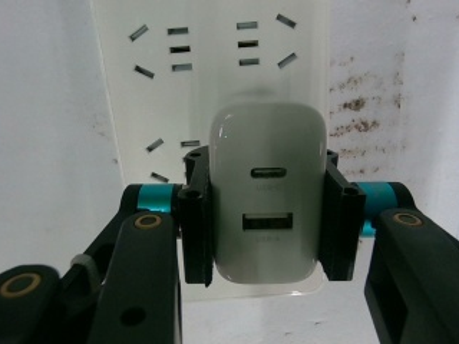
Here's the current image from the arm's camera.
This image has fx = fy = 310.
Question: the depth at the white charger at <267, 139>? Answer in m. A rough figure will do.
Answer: 0.08 m

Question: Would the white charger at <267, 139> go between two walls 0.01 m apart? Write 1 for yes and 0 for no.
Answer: 0

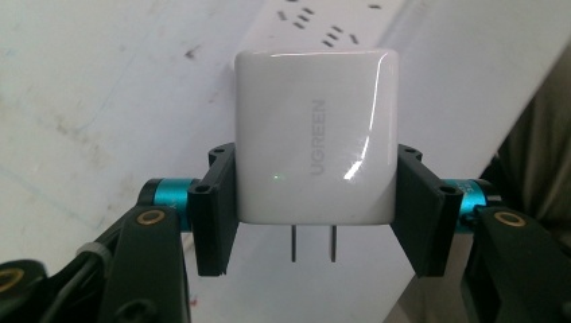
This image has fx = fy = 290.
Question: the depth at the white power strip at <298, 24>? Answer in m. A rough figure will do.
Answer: 0.21 m

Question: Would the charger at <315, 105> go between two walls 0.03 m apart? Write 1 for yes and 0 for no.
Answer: 0

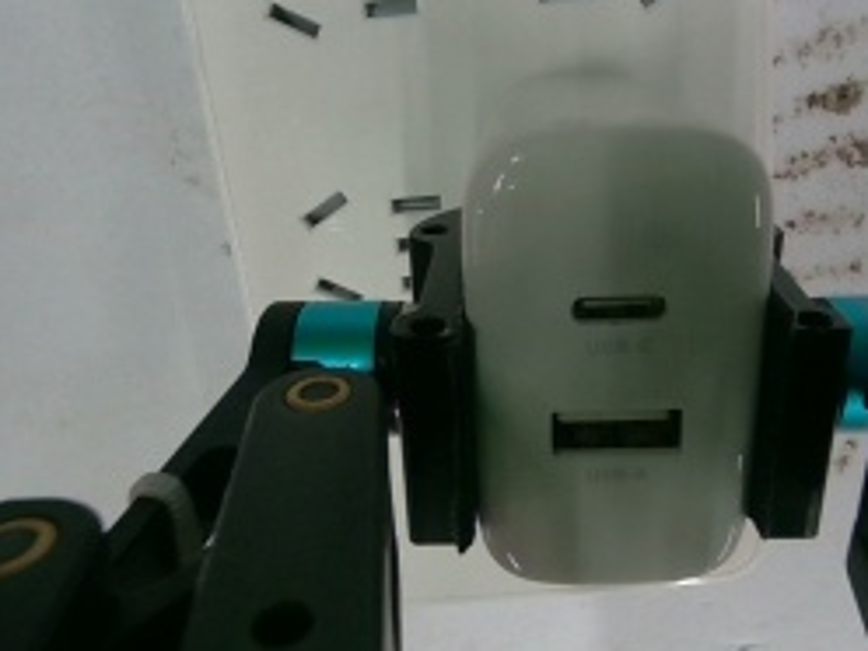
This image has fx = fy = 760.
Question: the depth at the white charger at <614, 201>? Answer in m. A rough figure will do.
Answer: 0.08 m

